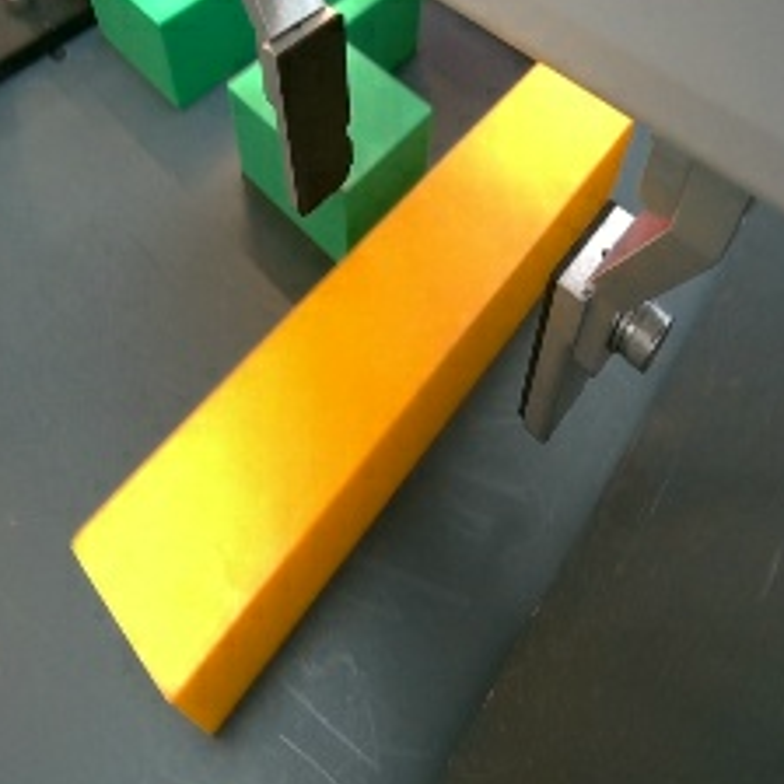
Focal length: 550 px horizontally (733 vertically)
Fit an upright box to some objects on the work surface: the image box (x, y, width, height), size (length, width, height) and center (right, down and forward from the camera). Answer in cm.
1. yellow rectangular block: [74, 66, 556, 666]; [18.5, 4.0, 3.7]; [0.5, -1.0, 16.7] cm

